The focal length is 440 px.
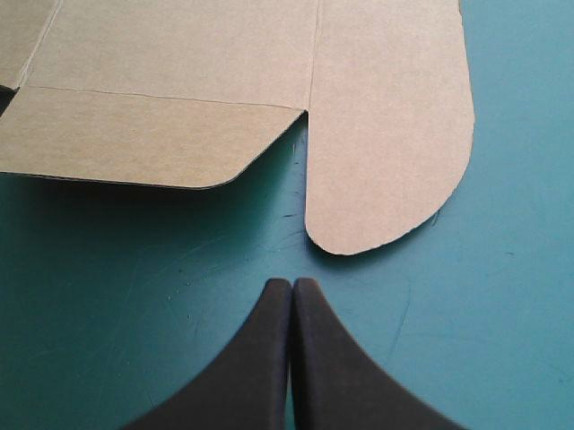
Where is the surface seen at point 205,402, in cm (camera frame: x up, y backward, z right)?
(-3.0, -6.5, -1.2)

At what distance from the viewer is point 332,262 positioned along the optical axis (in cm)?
22.8

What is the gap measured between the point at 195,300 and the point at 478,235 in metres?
0.148

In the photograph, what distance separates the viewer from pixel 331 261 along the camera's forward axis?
228 millimetres

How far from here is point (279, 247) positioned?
0.764ft

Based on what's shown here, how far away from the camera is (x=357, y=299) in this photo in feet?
0.716

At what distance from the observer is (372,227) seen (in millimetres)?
229

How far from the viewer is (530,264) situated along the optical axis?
0.224 m

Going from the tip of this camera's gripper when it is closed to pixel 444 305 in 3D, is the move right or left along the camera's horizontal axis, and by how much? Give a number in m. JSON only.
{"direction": "right", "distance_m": 0.075}

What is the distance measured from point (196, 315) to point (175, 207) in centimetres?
6.1

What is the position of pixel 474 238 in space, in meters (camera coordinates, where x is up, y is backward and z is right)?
(-0.023, -0.229, 0.097)

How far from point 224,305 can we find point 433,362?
10.2 cm

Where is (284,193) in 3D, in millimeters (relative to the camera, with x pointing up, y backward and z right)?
(0, -246, -1)

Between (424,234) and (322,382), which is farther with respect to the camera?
(424,234)

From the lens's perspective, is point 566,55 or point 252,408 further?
point 566,55

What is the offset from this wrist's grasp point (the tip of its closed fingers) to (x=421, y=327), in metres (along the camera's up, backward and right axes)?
(-0.031, -0.088, 0.062)

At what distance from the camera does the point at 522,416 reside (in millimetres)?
194

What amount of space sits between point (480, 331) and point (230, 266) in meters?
0.124

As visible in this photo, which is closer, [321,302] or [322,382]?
[322,382]

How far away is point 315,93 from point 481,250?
0.424 ft

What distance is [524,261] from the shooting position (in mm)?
225

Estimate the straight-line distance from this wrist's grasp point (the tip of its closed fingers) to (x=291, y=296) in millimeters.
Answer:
18

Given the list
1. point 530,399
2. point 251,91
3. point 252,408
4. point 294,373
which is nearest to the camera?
point 252,408

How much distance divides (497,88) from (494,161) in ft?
0.191

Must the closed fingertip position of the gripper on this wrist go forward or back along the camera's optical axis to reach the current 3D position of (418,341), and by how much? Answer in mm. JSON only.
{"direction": "forward", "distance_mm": 86}

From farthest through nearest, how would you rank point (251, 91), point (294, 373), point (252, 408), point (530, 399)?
point (251, 91), point (530, 399), point (294, 373), point (252, 408)

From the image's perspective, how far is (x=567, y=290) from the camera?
0.708ft
